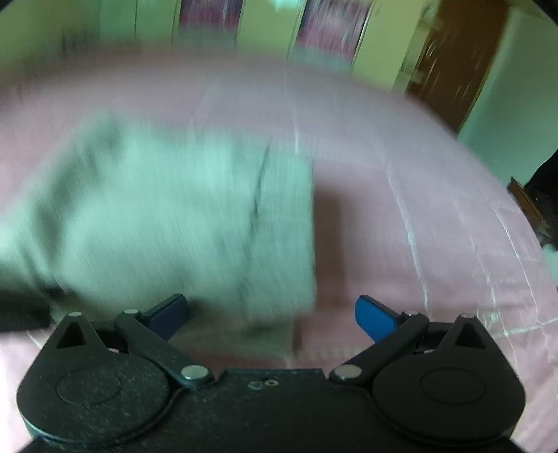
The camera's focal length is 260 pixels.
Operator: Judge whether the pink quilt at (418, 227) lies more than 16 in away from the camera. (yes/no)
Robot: no
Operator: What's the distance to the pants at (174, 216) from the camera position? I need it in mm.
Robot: around 177 mm
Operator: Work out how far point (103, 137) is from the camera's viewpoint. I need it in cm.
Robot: around 22.7 cm
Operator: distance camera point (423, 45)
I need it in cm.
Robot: around 143.4 cm
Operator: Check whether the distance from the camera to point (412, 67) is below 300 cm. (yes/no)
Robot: yes
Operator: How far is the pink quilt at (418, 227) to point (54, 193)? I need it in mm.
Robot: around 410 mm
